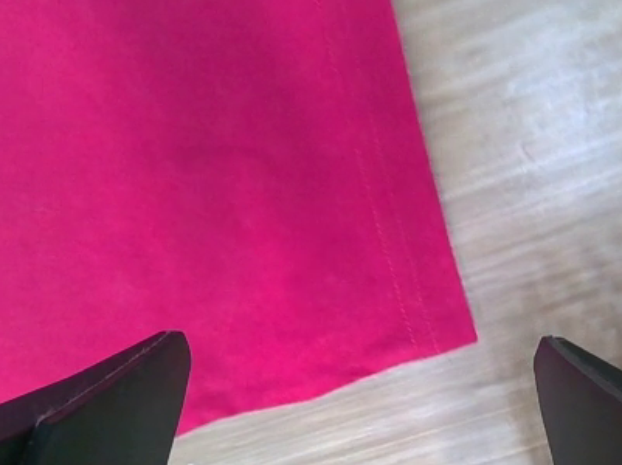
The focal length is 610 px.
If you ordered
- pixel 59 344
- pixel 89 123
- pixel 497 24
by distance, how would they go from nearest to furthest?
pixel 497 24, pixel 89 123, pixel 59 344

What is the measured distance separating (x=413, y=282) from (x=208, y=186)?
0.076 metres

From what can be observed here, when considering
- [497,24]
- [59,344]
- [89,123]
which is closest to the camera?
[497,24]

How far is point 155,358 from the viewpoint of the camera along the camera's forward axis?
0.429ft

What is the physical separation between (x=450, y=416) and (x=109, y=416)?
153 millimetres

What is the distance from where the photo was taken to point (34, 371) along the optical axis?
0.775 feet

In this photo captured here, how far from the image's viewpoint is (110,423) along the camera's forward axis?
0.109 meters

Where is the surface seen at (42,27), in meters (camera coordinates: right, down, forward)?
(-0.080, -0.061, 0.195)

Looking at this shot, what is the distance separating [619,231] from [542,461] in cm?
9.8

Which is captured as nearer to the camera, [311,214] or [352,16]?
[352,16]

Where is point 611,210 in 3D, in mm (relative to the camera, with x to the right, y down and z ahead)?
(100, -8, 194)

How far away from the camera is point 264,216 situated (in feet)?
0.676

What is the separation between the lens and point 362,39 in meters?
0.185

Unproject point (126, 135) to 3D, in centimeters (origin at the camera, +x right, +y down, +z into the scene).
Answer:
(-5.8, -3.1, 20.3)

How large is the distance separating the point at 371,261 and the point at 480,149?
0.052 meters

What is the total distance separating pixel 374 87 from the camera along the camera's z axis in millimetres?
189

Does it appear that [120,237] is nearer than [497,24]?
No

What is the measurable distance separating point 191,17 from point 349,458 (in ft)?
0.555

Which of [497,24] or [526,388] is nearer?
[497,24]

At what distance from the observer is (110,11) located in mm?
191

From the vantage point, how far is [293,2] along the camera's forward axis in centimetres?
18.4

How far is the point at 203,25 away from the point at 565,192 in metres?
0.125

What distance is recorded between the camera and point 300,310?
216 mm
